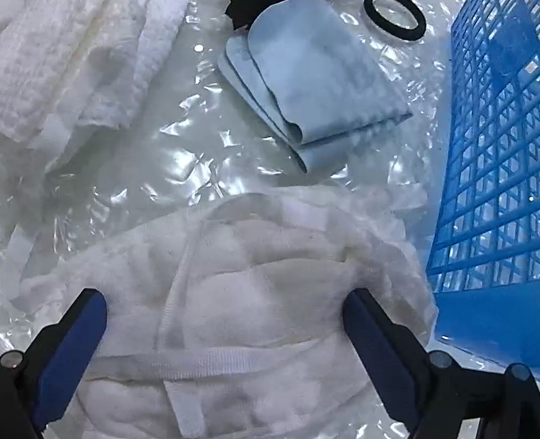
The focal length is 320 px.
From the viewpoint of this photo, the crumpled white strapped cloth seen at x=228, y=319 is 4.1 inches away.
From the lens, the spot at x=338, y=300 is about 4.4 inches away.
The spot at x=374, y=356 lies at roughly 3.6 inches from the camera.
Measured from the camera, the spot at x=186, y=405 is 4.0 inches away.
